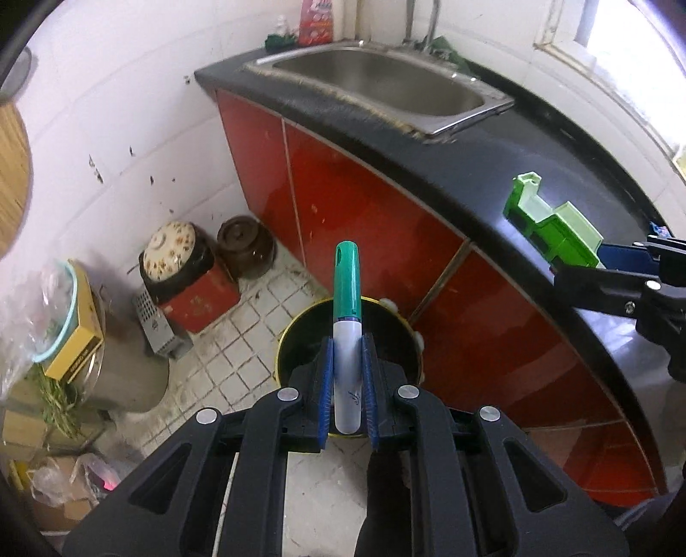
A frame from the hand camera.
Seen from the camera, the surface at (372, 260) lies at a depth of 49.5 cm.
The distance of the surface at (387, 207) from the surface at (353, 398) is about 29.1 cm.
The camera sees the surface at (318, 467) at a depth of 68.9 cm.
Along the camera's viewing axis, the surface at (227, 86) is 38.5 cm out.
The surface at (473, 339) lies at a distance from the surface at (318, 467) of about 66.3 cm.
